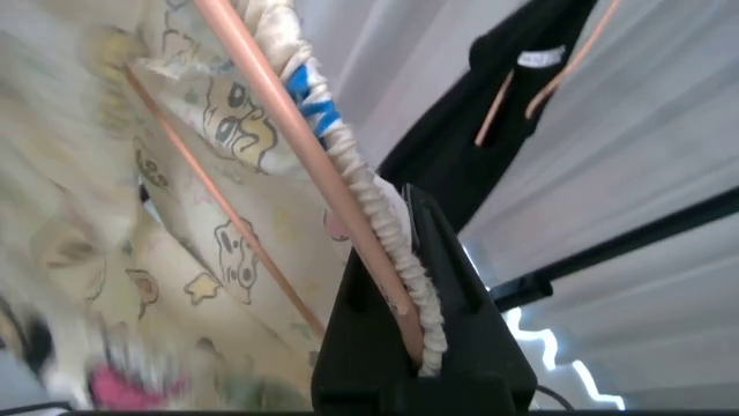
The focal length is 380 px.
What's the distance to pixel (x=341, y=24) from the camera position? Roughly 965 millimeters.
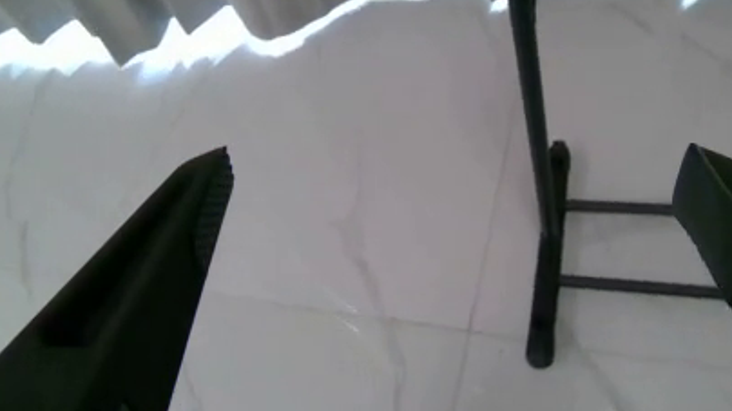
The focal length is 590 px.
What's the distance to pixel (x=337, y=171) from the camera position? Roughly 1097 millimeters.
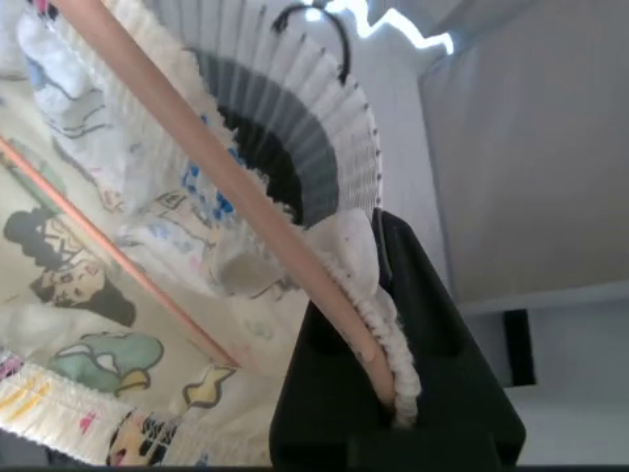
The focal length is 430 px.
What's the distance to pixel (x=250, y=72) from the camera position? Roughly 766 millimeters.
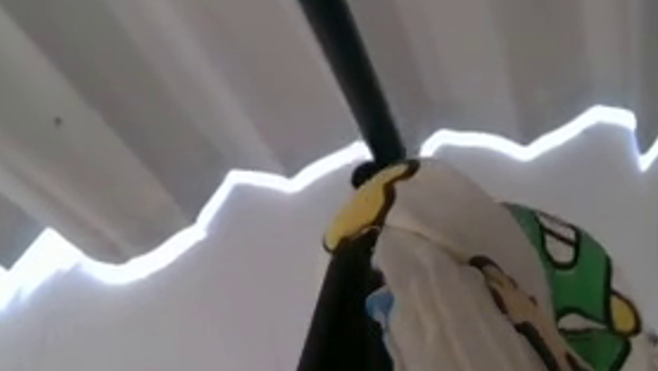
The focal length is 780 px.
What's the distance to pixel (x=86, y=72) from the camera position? Roughly 1113 millimeters.
